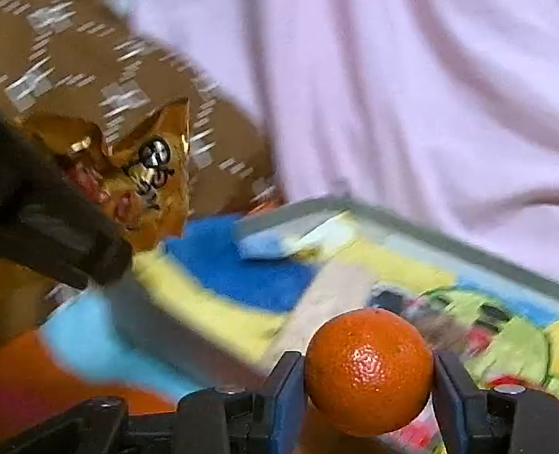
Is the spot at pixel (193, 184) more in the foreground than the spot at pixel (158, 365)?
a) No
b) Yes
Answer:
a) No
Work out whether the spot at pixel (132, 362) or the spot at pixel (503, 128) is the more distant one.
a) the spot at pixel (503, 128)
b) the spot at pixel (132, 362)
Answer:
a) the spot at pixel (503, 128)
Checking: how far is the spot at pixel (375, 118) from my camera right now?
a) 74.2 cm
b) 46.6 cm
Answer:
b) 46.6 cm
